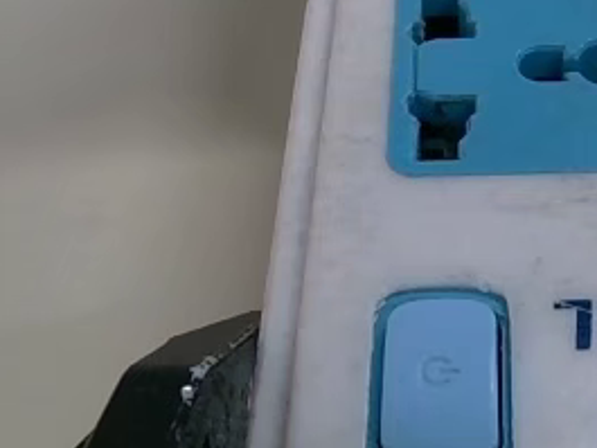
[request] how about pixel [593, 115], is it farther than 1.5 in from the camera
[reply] yep
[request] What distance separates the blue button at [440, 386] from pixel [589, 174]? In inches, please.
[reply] approximately 1.1 in
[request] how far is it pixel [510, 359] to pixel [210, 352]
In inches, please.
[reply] approximately 1.1 in
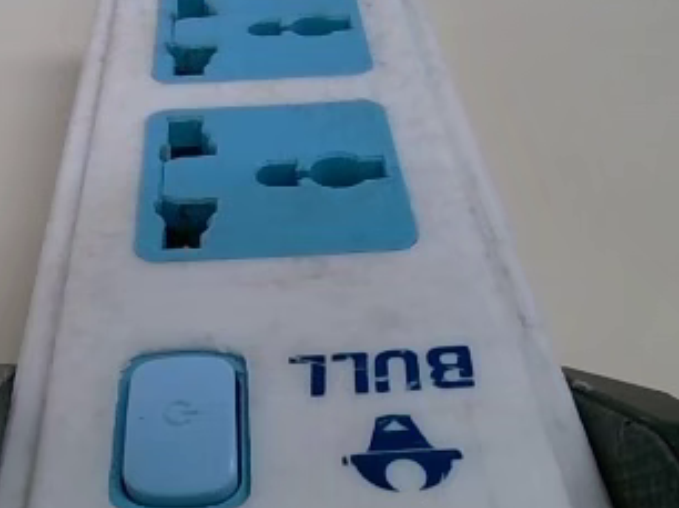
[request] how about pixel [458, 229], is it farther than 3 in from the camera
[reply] yep
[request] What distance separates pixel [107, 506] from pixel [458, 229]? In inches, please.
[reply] approximately 2.1 in
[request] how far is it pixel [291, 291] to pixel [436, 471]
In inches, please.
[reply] approximately 1.1 in
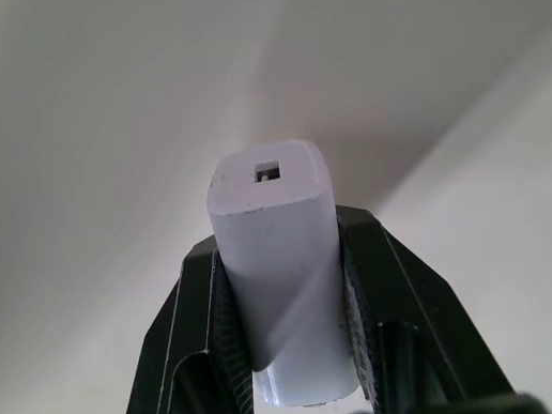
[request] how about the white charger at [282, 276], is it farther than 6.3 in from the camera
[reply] nope
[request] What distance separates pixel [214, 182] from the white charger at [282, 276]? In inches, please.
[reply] approximately 0.9 in
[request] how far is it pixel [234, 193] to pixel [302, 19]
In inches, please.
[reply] approximately 1.9 in
